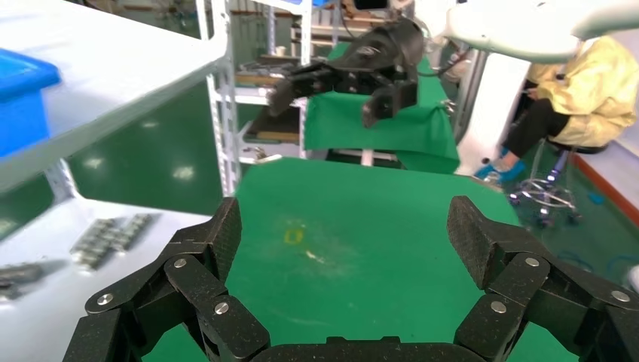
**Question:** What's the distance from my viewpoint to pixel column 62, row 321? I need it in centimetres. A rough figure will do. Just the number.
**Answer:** 63

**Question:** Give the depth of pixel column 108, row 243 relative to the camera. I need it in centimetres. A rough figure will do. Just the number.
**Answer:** 77

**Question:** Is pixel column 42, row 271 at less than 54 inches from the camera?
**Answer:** yes

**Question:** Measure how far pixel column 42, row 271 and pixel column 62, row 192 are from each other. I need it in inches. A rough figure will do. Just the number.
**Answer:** 13

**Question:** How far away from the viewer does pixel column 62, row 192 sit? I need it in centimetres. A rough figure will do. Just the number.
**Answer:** 95

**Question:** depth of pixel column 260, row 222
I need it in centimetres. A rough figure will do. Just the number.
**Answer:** 68

